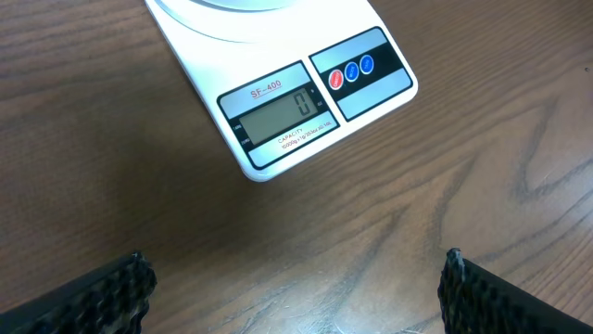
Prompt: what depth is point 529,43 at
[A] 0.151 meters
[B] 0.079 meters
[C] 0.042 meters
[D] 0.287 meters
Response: D

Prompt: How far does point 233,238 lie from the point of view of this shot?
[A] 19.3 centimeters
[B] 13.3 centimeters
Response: A

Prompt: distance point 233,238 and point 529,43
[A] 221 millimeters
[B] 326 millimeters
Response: B

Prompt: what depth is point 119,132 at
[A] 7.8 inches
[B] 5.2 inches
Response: A

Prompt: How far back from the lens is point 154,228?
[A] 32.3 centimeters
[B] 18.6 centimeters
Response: B

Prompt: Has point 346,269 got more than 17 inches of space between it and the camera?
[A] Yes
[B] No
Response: B

